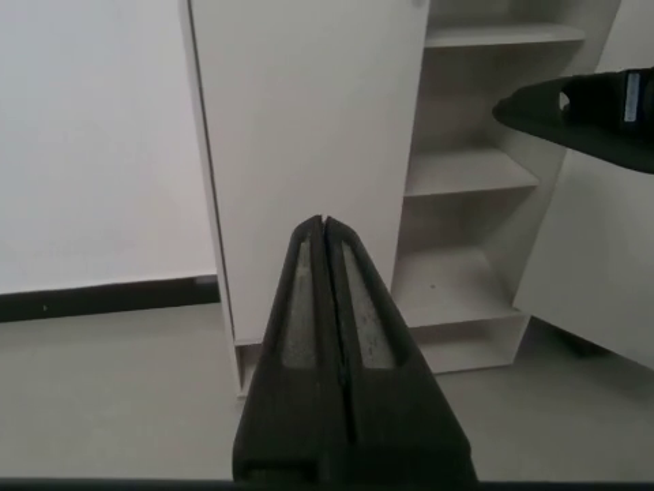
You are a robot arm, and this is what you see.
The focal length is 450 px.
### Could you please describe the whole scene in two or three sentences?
A pale cabinet stands on a light floor, with its left door closed and its right door open to show mostly bare shelves. A white wall with a dark baseboard is on the left. A dark gripper with its two fingers together points toward the cabinet, and another dark object reaches in from the right edge.

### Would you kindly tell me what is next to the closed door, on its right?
The open shelves of the cabinet are to the right of the closed door.

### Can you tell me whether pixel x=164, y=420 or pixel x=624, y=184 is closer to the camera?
pixel x=624, y=184

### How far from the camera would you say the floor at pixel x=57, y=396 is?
~685 mm

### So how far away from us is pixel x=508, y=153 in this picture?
~720 mm

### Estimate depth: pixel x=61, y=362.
~729 mm

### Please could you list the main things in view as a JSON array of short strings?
["cabinet", "closed cabinet door", "open cabinet door", "shelves", "wall", "dark baseboard", "floor", "dark gripper fingers", "dark object at the right edge"]

